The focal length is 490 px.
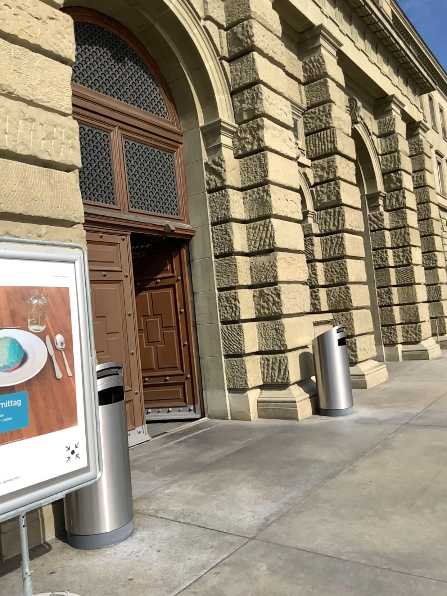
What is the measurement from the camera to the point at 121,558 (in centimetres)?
315

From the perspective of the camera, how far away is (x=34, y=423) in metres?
2.63

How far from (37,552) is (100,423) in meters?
1.16

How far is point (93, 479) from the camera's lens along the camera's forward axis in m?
2.93

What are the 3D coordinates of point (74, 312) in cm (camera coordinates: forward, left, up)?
(288, 86, -12)

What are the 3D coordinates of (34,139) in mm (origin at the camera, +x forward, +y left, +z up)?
(4160, 1579, 1278)

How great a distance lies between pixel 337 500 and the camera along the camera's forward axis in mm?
3828

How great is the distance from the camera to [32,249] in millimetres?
2756

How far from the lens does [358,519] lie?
3.50 meters

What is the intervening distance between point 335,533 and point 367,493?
0.63 metres

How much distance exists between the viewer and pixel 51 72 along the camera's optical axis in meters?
4.41

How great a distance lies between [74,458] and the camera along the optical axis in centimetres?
280

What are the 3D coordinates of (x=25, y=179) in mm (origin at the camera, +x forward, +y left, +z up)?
(4055, 1615, 921)

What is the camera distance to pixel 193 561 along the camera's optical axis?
10.1 ft
